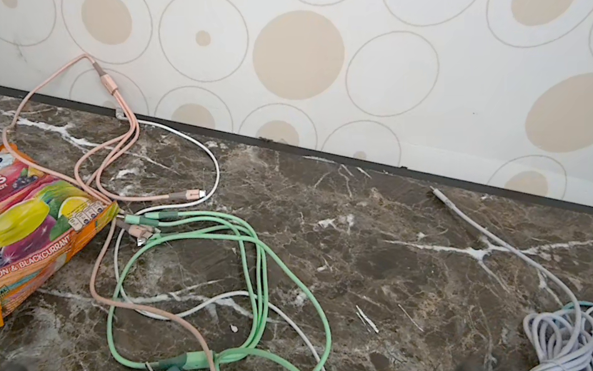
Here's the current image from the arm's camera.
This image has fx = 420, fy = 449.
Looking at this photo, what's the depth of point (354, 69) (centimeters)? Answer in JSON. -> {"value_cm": 49.6}
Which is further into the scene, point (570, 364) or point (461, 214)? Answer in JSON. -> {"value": "point (461, 214)"}
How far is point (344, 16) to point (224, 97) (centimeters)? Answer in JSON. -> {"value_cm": 16.8}
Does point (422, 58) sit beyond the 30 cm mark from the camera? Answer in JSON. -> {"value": true}
